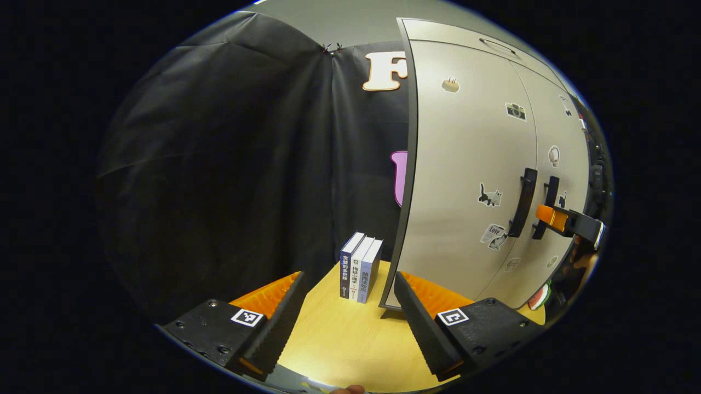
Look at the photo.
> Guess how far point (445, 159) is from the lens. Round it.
11 inches.
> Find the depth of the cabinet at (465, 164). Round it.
10 inches.
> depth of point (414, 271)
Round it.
14 inches.
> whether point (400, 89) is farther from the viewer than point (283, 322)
Yep.
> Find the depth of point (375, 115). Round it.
29 inches.
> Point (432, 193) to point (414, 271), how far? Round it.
8 inches.
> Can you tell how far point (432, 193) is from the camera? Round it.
12 inches.
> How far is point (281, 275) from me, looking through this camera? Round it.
25 inches.
